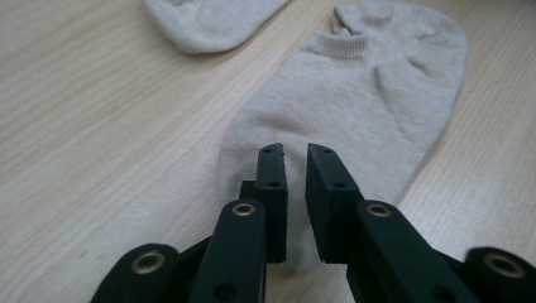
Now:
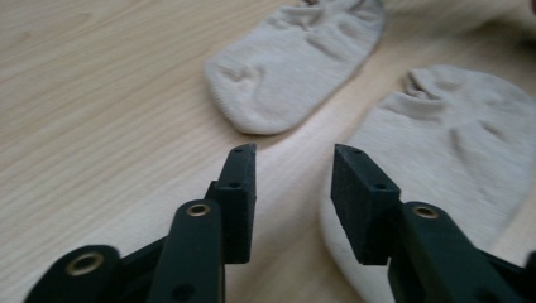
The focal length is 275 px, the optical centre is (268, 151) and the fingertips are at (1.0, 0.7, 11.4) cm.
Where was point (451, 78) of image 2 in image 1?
[379, 12]
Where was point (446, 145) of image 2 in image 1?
[369, 85]
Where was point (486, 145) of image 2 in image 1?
[409, 82]
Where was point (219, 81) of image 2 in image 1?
[160, 7]
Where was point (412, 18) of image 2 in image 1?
out of view
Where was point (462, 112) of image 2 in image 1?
[388, 49]
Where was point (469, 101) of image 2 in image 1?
[397, 36]
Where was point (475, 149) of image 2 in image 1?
[398, 86]
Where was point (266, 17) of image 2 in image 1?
out of view
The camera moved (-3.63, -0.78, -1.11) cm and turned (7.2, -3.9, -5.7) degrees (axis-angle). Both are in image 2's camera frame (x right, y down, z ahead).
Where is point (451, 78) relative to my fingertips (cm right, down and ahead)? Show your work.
Match in image 1: (379, 12)
Lens distortion: small
Corrected for the turn = (379, 12) rotated by (-7.2, 3.9, 5.7) degrees = (406, 62)
Shift in x = 406 - 451 = -45 px
Pixels from centre = 406 - 268 = 138 px
Depth = (focal length × move right - pixels from centre × move ahead) / shift = (275 × (-3.63) - 138 × (-1.11)) / (-45) = (-998.25 - (-153.18)) / (-45) = -845.07 / (-45) = 18.8 cm
Right of the camera ≈ 12.7 cm
Down from the camera ≈ -5.0 cm
Offset = (right, down, depth) - fingertips = (12.7, -5.0, 18.8) - (1.0, 0.7, 11.4) = (11.7, -5.7, 7.4) cm
Would the fingertips close on that exact spot? no
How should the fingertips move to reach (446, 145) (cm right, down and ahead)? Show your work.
Match in image 1: (369, 85)
Lens distortion: small
Corrected for the turn = (369, 85) rotated by (-7.2, 3.9, 5.7) degrees = (393, 131)
Shift in x = 393 - 446 = -53 px
Pixels from centre = 393 - 268 = 125 px
Depth = (focal length × move right - pixels from centre × move ahead) / shift = (275 × (-3.63) - 125 × (-1.11)) / (-53) = (-998.25 - (-138.75)) / (-53) = -859.5 / (-53) = 16.2 cm
Right of the camera = (x - centre x) × depth / focal length = (446 - 268) × 16.2 / 275 = 10.5 cm
Down from the camera = (y - centre y) × depth / focal length = (145 - 151) × 16.2 / 275 = -0.4 cm
Offset = (right, down, depth) - fingertips = (10.5, -0.4, 16.2) - (1.0, 0.7, 11.4) = (9.5, -1.1, 4.8) cm
Would the fingertips close on that exact spot? no
